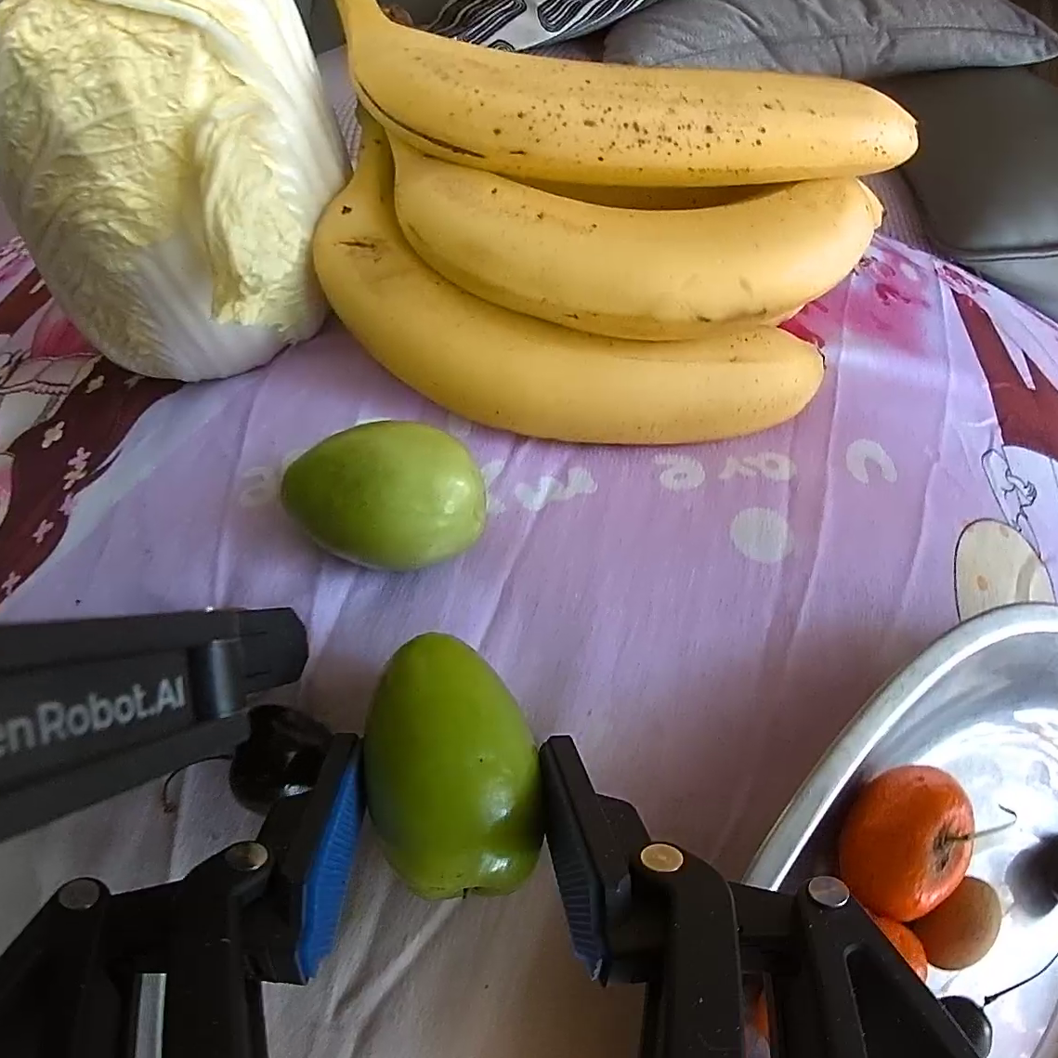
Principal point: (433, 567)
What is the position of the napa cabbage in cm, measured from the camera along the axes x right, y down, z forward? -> (-6.9, -10.5, 9.3)
